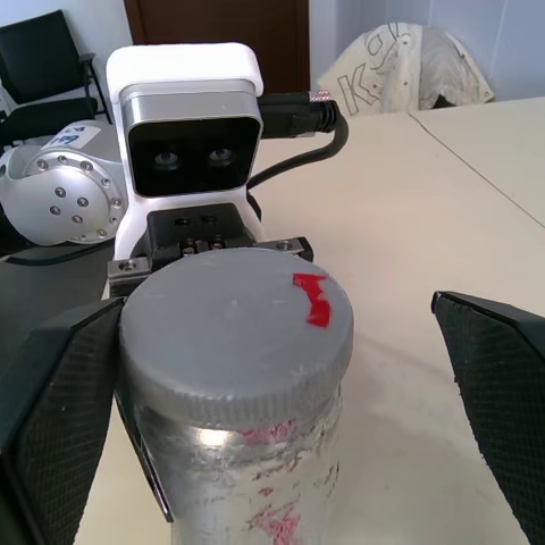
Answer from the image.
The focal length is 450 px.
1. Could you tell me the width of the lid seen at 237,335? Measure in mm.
44 mm
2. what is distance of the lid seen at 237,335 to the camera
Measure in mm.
84 mm
